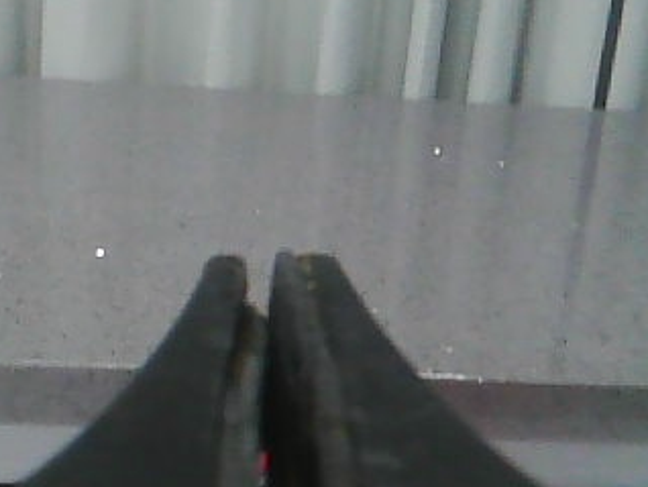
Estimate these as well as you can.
(1) i need the depth for the point at (5, 176)
Tell me briefly.
Solution: Roughly 85.0 cm from the viewpoint.
(2) Looking at this photo, is the point at (455, 457) farther from the camera than the point at (502, 280)?
Solution: no
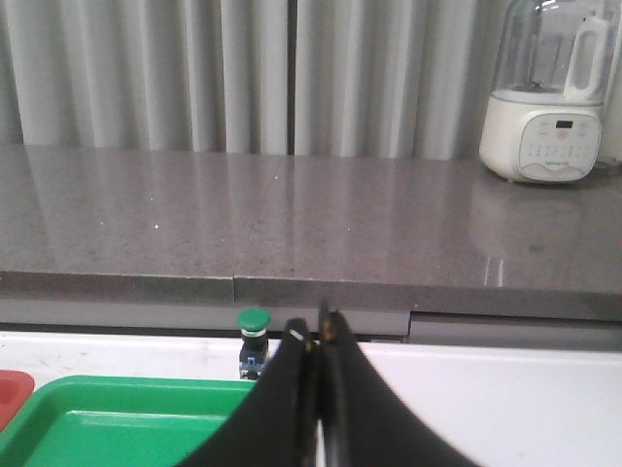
(3) i need the depth for the point at (94, 254)
Tell me briefly.
Solution: Roughly 63.7 cm from the viewpoint.
(4) Looking at this photo, is the point at (327, 332) farther from the camera than the point at (36, 93)?
Solution: no
